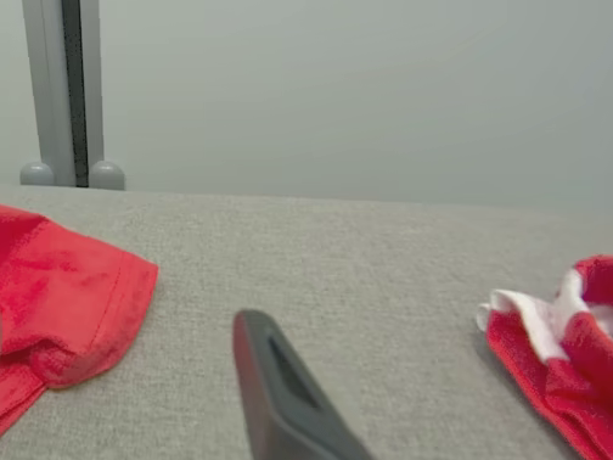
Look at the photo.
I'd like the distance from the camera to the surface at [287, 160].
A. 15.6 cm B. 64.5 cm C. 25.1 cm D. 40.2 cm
B. 64.5 cm
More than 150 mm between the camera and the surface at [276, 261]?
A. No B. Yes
B. Yes
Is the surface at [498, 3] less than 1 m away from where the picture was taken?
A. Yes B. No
A. Yes
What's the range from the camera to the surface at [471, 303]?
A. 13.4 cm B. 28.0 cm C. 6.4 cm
B. 28.0 cm
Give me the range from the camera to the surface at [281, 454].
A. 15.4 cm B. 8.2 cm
B. 8.2 cm
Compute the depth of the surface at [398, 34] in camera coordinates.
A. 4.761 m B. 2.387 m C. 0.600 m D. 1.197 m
C. 0.600 m
